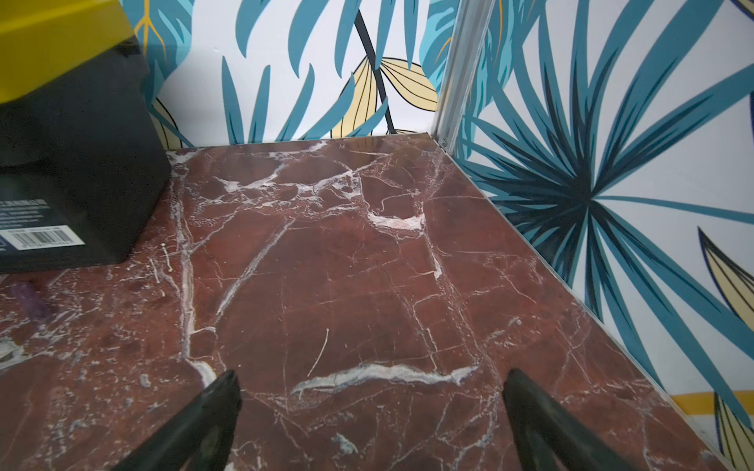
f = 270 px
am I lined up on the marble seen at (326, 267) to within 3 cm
no
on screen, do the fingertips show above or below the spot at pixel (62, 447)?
above
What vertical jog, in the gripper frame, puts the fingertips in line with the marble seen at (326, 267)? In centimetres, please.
4.9 cm down
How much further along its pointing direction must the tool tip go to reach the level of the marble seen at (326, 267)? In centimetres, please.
14.4 cm
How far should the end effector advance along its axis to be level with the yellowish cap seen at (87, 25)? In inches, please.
6.4 in
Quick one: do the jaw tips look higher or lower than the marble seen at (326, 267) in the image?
lower
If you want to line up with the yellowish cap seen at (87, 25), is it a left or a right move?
left
